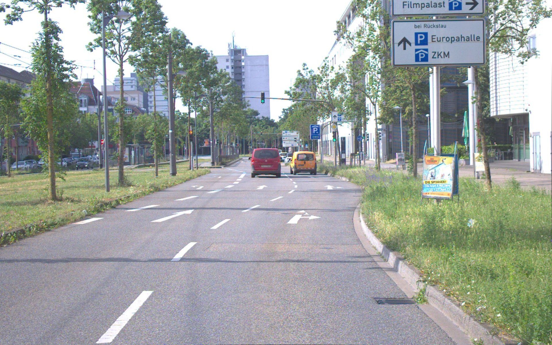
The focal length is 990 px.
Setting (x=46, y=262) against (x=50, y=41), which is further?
(x=50, y=41)

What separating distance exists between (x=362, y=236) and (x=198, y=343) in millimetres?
10430

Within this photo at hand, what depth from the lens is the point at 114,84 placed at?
33.2 metres

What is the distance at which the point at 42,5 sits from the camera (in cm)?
2680

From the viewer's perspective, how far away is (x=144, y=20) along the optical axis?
40.5m

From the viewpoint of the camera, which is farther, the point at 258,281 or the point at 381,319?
the point at 258,281

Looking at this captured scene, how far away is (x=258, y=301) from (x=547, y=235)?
20.9ft

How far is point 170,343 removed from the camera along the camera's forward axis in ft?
26.1

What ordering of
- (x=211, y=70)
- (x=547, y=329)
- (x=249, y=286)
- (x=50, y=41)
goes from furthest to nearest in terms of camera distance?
1. (x=211, y=70)
2. (x=50, y=41)
3. (x=249, y=286)
4. (x=547, y=329)

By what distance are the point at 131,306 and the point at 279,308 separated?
147cm

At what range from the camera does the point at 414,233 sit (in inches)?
592

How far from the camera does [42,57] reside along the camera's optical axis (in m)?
26.6

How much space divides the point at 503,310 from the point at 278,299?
2885mm

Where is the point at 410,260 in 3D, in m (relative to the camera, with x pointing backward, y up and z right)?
(-12.67, -1.16, 1.76)

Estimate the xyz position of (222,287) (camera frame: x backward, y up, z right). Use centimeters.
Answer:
(-1117, -133, -59)

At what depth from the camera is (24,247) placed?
51.3ft

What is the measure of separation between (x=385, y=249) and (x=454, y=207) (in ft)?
12.5

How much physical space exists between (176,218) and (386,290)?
1211cm

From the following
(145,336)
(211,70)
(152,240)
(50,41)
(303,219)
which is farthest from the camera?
(211,70)

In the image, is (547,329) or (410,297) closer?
(547,329)

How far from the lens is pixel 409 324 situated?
891cm

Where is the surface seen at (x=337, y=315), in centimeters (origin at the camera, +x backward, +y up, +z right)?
(-929, -138, 60)

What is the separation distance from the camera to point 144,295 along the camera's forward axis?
10.6m
